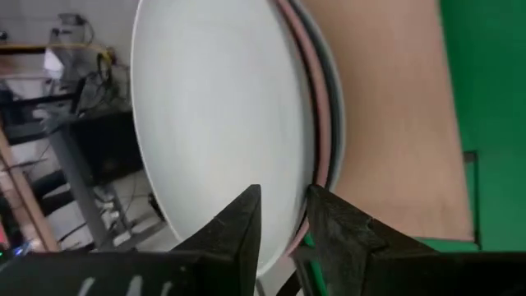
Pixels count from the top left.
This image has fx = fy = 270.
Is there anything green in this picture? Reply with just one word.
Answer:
Yes
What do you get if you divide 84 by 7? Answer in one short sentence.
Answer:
84 divided by 7 is 12.
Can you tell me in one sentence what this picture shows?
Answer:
A black gripper is at the edge of a small stack of round, plate-like items in white, pink and grey, with a tan panel and a green surface on one side and a cluttered, blurry background on the other.
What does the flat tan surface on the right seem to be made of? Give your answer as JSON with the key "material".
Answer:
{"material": "wood or cardboard"}
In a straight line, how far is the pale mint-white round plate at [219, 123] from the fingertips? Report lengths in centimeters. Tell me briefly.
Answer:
Roughly 10.4 centimeters.
